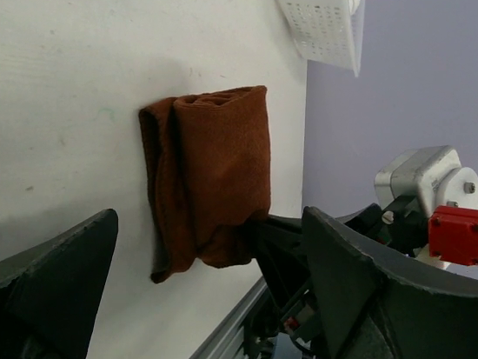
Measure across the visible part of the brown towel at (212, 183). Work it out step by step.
Physical span ≈ 9.5 cm
Endpoints: (148, 189), (269, 179)
Apparent span = √((269 - 148)² + (189 - 179)²) = 121 px
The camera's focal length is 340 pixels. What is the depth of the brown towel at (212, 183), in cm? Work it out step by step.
Distance from the camera = focal length × physical span / apparent span = 340 × 9.5 / 121 = 26.7 cm
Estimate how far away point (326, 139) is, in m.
0.76
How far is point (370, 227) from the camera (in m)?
0.20
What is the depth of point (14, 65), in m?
0.16
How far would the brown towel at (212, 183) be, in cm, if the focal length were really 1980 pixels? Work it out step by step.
Distance from the camera = focal length × physical span / apparent span = 1980 × 9.5 / 121 = 155.5 cm
